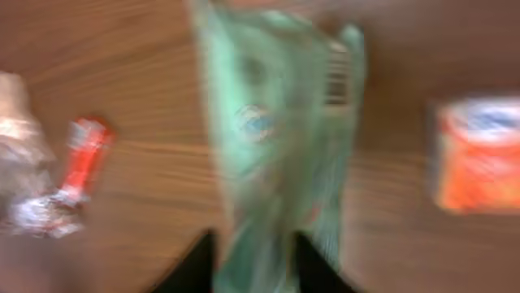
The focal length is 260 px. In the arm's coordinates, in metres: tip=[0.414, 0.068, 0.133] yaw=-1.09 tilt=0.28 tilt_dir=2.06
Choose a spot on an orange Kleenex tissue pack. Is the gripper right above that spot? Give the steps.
Orange Kleenex tissue pack: pixel (477, 122)
Going straight down, the gripper lands at: (305, 119)
Error right in the picture ≈ 0.105 m
Error up in the picture ≈ 0.018 m
Picture right, in the arm's axes = (cos(yaw), sin(yaw)) = (cos(-1.09), sin(-1.09)) = (0.462, -0.887)
Picture up, in the arm's axes = (-sin(yaw), cos(yaw)) = (0.887, 0.462)
Move = error right · picture right + error up · picture up = 0.105 · (0.462, -0.887) + 0.018 · (0.887, 0.462) = (0.064, -0.085) m
New position = tip + move = (0.414, 0.068) + (0.064, -0.085) = (0.478, -0.017) m
Distance to move = √(0.064² + (-0.085)²) = 0.106 m
Lined up (within 0.02 m)? 0.106 ≥ 0.02, so no
